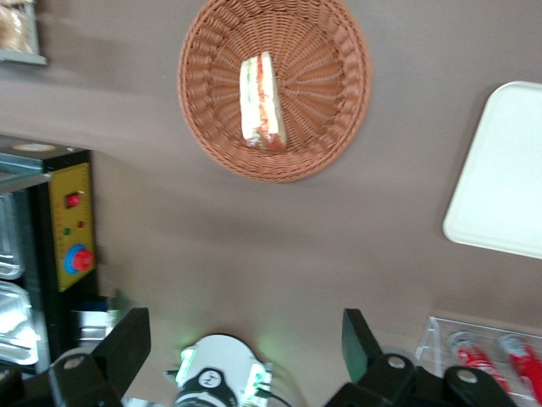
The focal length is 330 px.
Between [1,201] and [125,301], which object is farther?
[125,301]

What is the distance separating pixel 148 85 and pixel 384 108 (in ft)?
1.332

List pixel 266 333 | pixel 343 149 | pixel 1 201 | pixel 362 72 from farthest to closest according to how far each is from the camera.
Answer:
1. pixel 266 333
2. pixel 1 201
3. pixel 343 149
4. pixel 362 72

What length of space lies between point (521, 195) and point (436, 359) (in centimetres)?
34.8

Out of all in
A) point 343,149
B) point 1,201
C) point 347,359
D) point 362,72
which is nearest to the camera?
point 347,359

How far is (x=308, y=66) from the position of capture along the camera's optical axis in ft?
1.689

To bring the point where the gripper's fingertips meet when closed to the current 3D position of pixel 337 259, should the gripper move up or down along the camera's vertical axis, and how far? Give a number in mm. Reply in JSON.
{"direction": "down", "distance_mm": 46}

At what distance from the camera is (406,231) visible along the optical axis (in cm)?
58.7

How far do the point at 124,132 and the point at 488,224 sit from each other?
66.8 cm

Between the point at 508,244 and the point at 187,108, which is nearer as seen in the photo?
the point at 187,108

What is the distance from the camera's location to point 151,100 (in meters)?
0.583

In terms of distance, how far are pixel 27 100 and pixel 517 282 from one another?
0.962 metres

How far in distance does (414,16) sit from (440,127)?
17.1 centimetres

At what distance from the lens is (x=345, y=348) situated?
5.51 inches

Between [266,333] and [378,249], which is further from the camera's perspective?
[266,333]

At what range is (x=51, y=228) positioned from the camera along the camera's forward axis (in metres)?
0.554

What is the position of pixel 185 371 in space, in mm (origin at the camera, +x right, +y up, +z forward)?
(-177, -331, 660)

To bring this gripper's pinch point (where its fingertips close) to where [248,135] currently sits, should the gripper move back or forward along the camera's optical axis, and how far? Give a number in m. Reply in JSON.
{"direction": "forward", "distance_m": 0.289}

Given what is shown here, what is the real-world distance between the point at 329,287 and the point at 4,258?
0.606 meters

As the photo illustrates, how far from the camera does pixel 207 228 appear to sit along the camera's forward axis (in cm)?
64.5

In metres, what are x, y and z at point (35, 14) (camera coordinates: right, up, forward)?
(-0.404, 0.327, 0.557)

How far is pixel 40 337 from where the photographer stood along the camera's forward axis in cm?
62.9

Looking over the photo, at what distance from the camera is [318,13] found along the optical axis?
47.5cm

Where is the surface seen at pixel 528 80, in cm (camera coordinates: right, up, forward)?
(38.0, 18.9, 48.7)

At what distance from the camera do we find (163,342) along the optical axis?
75.5cm

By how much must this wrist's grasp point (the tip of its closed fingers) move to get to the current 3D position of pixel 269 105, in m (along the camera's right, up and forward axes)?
(0.007, 0.195, 0.293)

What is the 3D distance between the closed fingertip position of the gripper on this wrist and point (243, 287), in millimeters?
527
